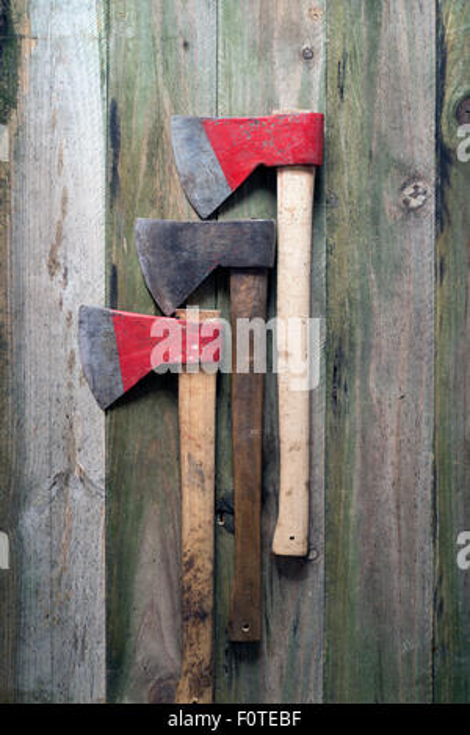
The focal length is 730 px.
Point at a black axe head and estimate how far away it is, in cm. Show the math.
Location: (198, 253)
Opposite edges: (141, 267), (274, 237)
Apparent span = √((274 - 141)² + (267 - 237)²) = 136 px
Real span ≈ 14.5 cm
Distance from the camera = focal length · real span / apparent span = 730 · 14.5 / 136 = 77.8 cm
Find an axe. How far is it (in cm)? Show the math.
Location: (207, 190)
Opposite edges: (248, 118), (304, 553)
Apparent span = √((304 - 248)² + (553 - 118)²) = 439 px
Real span ≈ 46.2 cm
Distance from the camera = focal length · real span / apparent span = 730 · 46.2 / 439 = 76.8 cm
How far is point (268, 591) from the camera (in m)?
0.802
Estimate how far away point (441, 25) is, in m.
0.791
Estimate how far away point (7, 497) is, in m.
0.809
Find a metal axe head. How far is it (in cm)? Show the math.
Location: (240, 151)
Opposite edges: (177, 168), (321, 129)
Apparent span = √((321 - 177)² + (168 - 129)²) = 149 px
Real span ≈ 15.8 cm
Distance from the camera = focal length · real span / apparent span = 730 · 15.8 / 149 = 77.4 cm
